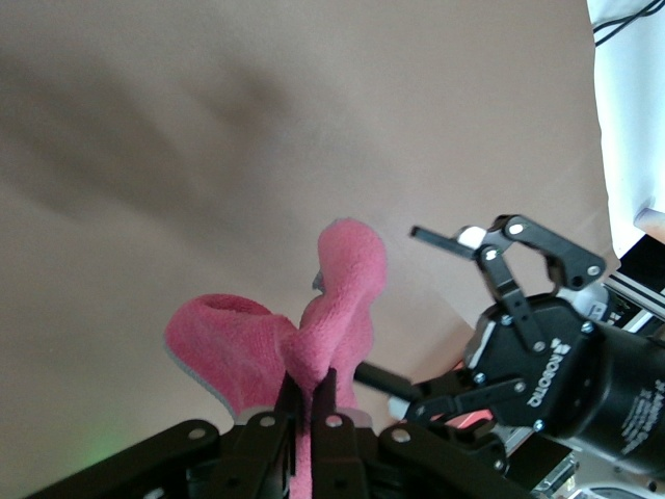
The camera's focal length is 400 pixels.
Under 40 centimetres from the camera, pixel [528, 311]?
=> Yes.
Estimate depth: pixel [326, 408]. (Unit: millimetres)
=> 128 millimetres.
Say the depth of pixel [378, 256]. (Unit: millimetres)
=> 166 millimetres.
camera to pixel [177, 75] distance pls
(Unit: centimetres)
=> 34.7 centimetres.
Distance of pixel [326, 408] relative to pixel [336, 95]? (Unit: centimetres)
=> 37.1 centimetres.
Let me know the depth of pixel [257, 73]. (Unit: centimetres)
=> 37.8 centimetres.
